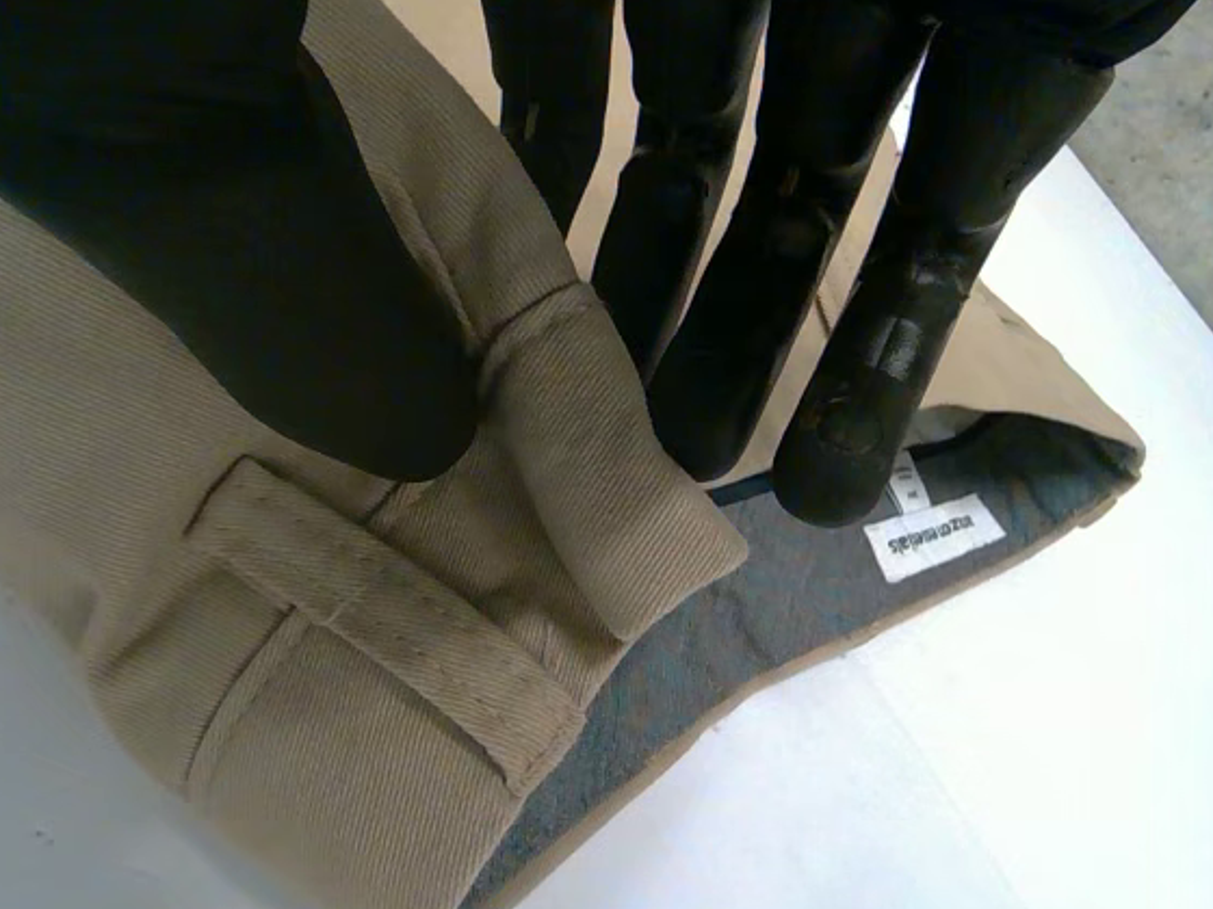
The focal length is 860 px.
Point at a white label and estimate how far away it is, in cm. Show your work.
Pixel: (938, 537)
Edges: (926, 510), (947, 562)
Span in the image = sqrt((947 - 926)^2 + (562 - 510)^2) = 56 px
Physical span: about 1.7 cm
Distance = focal length * physical span / span in the image = 860 * 1.7 / 56 = 26.1 cm
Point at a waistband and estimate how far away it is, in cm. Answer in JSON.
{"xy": [401, 615], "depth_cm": 11.1}
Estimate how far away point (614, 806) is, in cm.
16.0
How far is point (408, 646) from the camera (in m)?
0.11
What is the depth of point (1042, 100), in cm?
9.5
